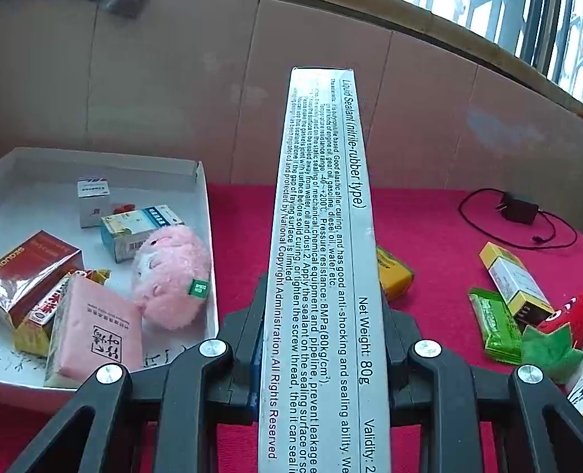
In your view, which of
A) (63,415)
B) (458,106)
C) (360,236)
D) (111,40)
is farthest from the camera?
(458,106)

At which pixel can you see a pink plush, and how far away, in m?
(173, 277), 0.201 m

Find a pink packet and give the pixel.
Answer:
(92, 336)

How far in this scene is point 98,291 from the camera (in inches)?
7.09

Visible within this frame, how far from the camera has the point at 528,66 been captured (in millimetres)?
579

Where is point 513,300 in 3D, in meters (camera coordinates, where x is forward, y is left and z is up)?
(0.277, -0.209, -0.066)

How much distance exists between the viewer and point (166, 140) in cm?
40.4

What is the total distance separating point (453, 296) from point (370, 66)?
0.330 meters

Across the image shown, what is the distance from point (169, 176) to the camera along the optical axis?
0.389 m

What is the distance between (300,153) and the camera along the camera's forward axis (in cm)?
11.0

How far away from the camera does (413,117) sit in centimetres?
50.1

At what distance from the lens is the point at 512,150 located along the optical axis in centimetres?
62.2

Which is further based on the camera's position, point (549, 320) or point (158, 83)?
point (158, 83)

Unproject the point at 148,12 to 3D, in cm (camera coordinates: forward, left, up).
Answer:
(31.3, 17.3, 25.3)

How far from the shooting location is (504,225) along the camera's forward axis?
0.499m

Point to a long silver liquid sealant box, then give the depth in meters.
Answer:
(322, 229), 0.093 meters

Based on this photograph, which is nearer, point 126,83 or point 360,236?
point 360,236

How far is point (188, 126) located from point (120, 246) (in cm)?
20.6

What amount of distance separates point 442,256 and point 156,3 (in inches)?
17.84

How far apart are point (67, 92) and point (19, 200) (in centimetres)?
14.0
